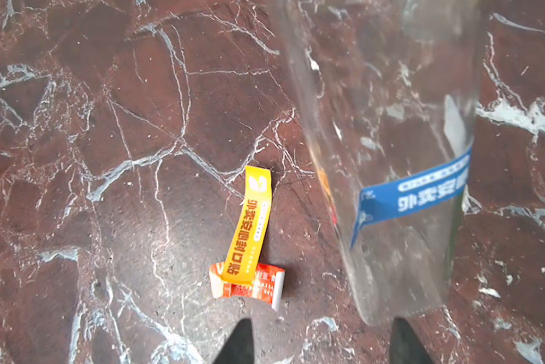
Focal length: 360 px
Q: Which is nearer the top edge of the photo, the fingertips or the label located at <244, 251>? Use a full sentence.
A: The label located at <244, 251> is closer to the top edge than the fingertips.
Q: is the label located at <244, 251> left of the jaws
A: yes
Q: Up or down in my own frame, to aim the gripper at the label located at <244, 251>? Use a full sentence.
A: For pointing at the label located at <244, 251>, the required vertical shift in the end effector's frame is down.
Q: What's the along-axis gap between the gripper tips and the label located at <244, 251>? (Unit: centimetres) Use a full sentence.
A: Ignoring sideways offset, the label located at <244, 251> is ahead of the fingertips along the gripper's axis by 12.0cm.
